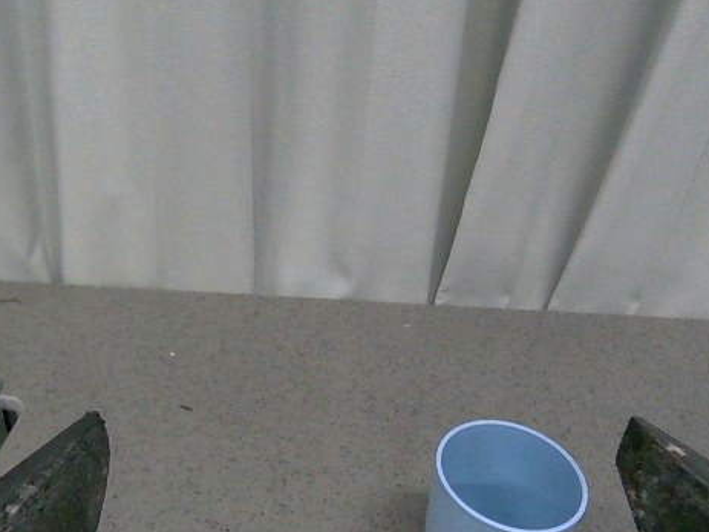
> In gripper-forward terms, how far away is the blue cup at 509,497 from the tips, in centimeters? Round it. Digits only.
19
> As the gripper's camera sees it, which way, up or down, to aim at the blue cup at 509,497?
down
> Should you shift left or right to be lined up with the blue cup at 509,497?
right
